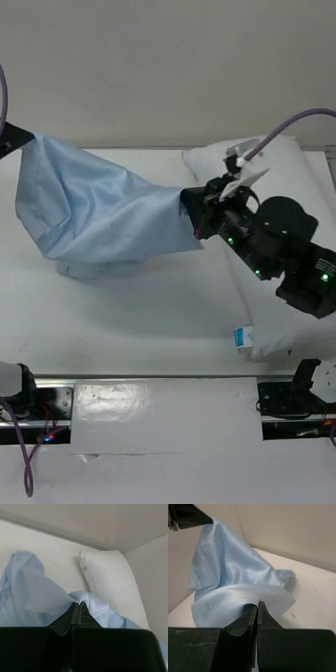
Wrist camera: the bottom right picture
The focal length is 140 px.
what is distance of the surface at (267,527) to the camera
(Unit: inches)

About 29.6 in.

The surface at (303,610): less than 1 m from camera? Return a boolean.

True

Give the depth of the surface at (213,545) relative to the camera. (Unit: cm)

About 34.5 cm.

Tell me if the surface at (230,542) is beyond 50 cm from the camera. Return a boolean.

False

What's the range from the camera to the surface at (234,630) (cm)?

About 7.5 cm.

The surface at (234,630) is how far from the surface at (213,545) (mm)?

About 310 mm.

